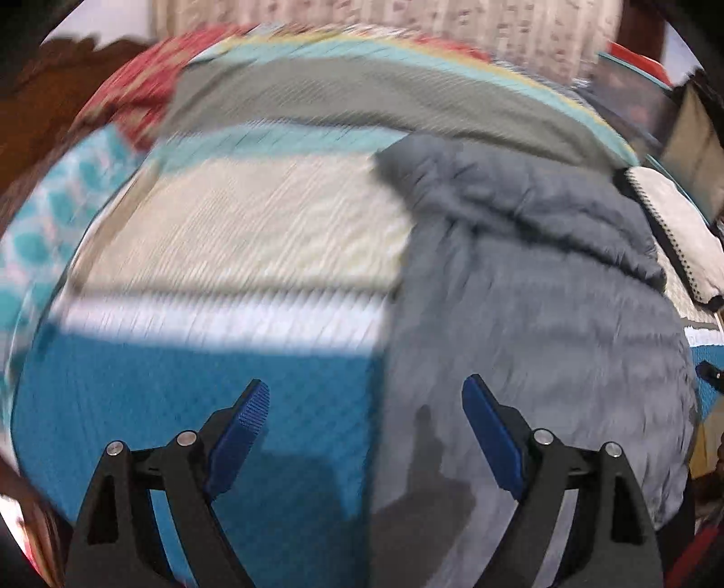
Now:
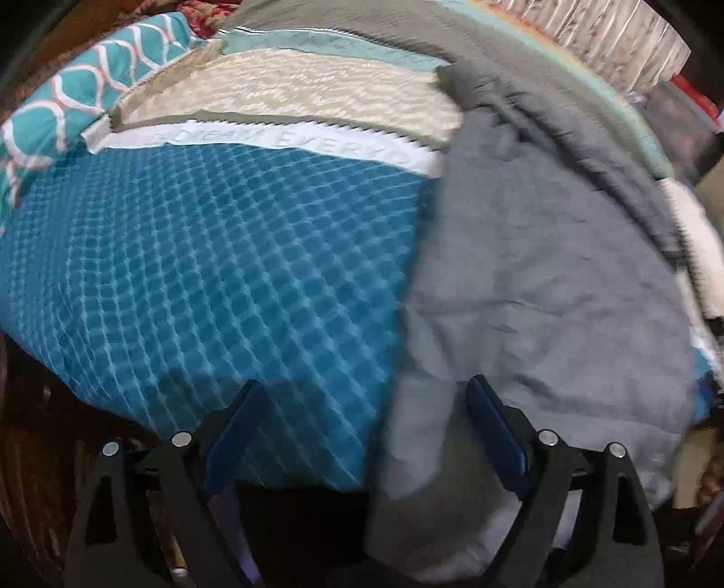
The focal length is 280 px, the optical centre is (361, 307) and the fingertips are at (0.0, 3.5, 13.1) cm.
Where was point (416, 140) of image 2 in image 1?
[361, 292]
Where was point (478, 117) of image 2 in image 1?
[424, 230]
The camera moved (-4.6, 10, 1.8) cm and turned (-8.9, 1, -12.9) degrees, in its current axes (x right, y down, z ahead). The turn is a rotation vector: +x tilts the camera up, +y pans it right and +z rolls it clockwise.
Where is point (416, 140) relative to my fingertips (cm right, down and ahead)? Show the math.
Same point in image 1: (361, 292)
Lens distortion: too large to triangulate
Depth ≈ 21.6 cm
Right of the camera ≈ 4.9 cm
Down from the camera ≈ -15.0 cm
From the fingertips = (right, down, depth) − fingertips = (4.9, -15.0, 21.6) − (0.0, 3.5, 13.1) = (4.9, -18.5, 8.5) cm
Would the fingertips close on that exact spot? no
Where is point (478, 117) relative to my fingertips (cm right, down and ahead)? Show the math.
Same point in image 1: (424, 230)
Lens distortion: too large to triangulate
Depth ≈ 21.1 cm
Right of the camera ≈ 11.4 cm
Down from the camera ≈ -18.7 cm
From the fingertips = (right, down, depth) − fingertips = (11.4, -18.7, 21.1) − (0.0, 3.5, 13.1) = (11.4, -22.2, 8.0) cm
Would the fingertips close on that exact spot? no
